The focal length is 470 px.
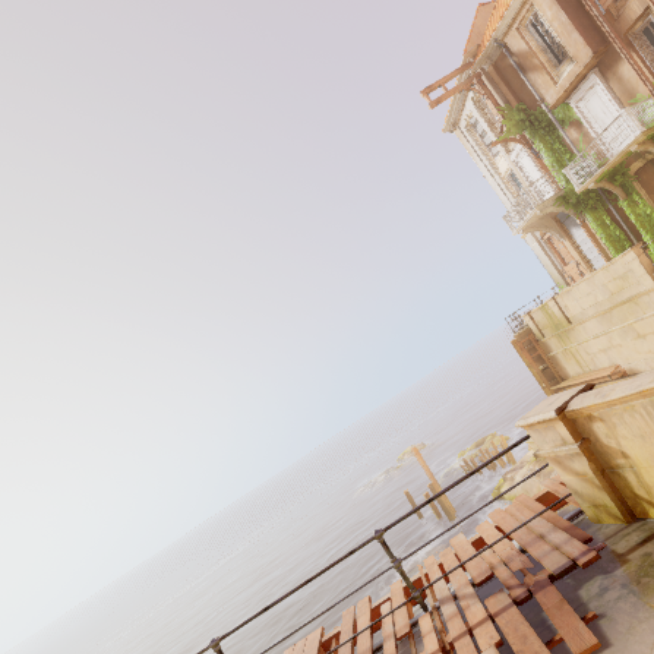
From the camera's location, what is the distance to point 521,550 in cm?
441

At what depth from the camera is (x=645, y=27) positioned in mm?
18390

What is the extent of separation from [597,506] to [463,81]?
88.9ft

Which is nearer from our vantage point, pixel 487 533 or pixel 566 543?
pixel 566 543

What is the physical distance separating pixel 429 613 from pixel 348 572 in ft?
114

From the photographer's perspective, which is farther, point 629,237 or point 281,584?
point 281,584

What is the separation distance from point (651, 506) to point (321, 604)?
3371 centimetres

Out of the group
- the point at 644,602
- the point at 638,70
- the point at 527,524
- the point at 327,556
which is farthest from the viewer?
the point at 327,556

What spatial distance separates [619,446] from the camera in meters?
3.61

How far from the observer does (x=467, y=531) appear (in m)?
27.5

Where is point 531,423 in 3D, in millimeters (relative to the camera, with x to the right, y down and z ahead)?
(1954, 933, 4215)

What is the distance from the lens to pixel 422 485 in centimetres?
4753

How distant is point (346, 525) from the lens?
170ft

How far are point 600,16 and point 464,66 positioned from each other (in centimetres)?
694

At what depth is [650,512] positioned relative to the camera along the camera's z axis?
361 centimetres

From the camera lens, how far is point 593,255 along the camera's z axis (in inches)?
949

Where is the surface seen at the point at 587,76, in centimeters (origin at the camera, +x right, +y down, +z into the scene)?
(1109, -1039, 2026)

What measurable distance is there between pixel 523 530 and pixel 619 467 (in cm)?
142

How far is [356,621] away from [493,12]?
27.0 m

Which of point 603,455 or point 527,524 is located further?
point 527,524

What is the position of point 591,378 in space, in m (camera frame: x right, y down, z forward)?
(11.75, 2.33, 19.62)

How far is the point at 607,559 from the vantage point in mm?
3471

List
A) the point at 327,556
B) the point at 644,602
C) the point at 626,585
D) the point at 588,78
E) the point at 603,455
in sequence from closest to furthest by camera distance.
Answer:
the point at 644,602, the point at 626,585, the point at 603,455, the point at 588,78, the point at 327,556
